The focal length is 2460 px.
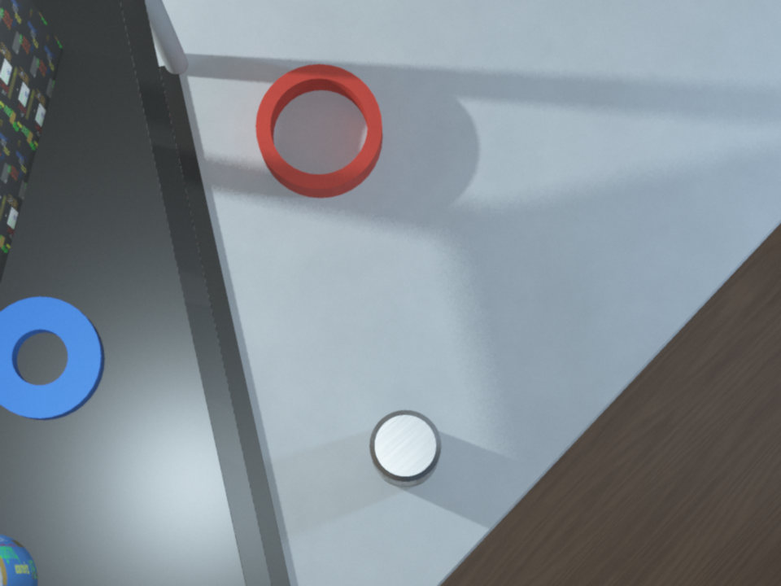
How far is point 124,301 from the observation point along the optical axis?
55.78 inches

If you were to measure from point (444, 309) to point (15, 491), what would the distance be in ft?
2.011

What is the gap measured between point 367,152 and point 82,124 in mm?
515

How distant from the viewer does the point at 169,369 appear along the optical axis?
1.412 meters

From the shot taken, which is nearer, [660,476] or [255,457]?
[255,457]

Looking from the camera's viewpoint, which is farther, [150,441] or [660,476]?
[660,476]

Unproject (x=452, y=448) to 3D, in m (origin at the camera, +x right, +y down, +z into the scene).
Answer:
(0.049, 0.122, 1.940)

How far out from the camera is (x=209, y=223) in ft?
6.416

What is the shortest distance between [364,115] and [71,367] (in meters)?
0.604

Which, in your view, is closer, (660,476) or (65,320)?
(65,320)

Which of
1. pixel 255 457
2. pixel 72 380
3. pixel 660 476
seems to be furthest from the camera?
pixel 660 476

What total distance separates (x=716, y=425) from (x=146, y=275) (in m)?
1.242

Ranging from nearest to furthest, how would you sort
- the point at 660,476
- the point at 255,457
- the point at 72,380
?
the point at 72,380
the point at 255,457
the point at 660,476

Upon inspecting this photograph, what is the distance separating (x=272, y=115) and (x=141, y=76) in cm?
24.5

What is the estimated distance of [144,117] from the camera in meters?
1.429

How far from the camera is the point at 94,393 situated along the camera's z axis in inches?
55.55

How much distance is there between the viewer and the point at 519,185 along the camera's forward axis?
6.441 feet

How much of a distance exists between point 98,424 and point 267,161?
0.544m

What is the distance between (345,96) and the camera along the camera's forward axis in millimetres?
1970

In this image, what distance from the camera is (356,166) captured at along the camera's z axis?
191.7 cm

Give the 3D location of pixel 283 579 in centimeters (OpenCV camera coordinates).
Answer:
(-8.4, 22.4, 192.4)

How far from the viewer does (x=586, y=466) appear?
8.367ft

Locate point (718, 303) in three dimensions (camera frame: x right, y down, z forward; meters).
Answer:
(0.343, 0.011, 2.568)
